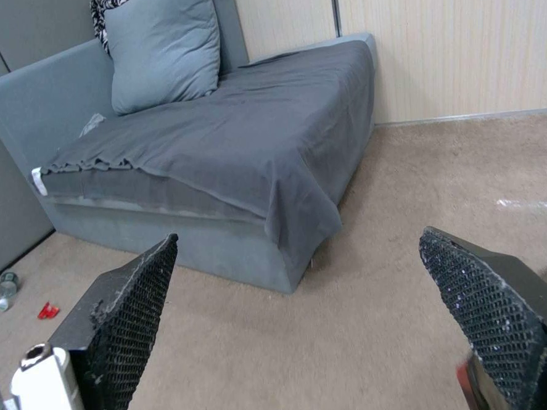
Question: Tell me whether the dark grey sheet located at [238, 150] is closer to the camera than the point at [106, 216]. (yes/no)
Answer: yes

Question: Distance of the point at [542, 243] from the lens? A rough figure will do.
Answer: about 66 centimetres

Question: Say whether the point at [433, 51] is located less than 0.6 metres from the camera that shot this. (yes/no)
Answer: no

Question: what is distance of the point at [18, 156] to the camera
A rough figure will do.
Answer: about 132 centimetres

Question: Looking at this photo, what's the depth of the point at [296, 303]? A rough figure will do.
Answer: about 76 centimetres

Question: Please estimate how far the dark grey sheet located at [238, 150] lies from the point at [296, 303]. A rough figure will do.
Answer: about 32 centimetres

